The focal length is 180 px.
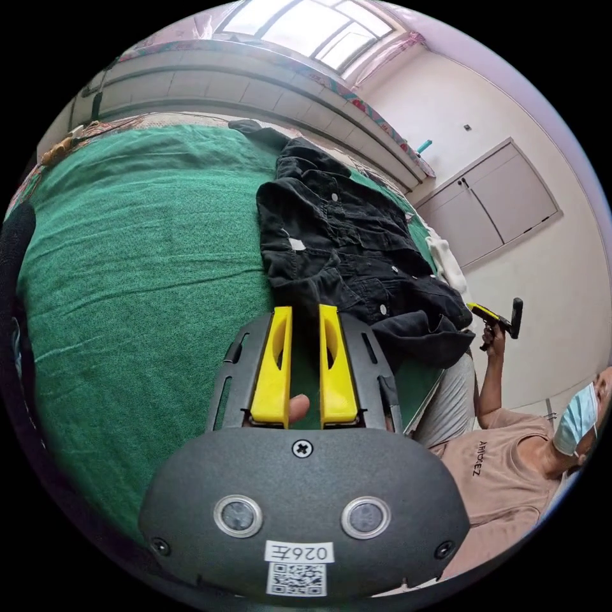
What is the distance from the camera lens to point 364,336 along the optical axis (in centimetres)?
9.9

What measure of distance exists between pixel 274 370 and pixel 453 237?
2.56 metres

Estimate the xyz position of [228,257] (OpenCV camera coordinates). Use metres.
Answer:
(-0.086, -0.058, 0.177)

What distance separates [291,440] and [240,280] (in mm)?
161

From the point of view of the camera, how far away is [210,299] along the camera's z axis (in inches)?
6.10

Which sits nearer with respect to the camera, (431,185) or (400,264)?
(400,264)

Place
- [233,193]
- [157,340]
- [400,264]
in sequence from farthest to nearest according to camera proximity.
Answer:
[400,264], [233,193], [157,340]

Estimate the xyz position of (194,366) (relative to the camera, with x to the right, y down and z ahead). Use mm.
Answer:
(-97, 46, 129)

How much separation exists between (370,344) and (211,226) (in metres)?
0.20

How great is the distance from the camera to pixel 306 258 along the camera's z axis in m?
0.23

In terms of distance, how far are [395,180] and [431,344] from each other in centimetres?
219.8

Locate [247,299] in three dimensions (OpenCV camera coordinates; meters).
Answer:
(-0.062, -0.013, 0.174)

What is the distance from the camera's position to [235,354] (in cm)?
8.5

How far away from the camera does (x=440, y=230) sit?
1.74 metres

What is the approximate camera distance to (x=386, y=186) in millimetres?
695

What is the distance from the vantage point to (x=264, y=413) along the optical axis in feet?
0.20

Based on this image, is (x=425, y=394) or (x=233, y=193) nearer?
(x=233, y=193)

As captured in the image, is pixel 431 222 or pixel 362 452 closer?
pixel 362 452

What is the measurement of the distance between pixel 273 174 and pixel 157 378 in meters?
0.36

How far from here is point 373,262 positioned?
0.32 meters

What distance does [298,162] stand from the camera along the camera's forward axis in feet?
0.89

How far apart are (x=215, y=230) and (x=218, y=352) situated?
0.447ft

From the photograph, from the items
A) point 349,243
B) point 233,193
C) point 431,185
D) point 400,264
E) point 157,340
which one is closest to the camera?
point 157,340
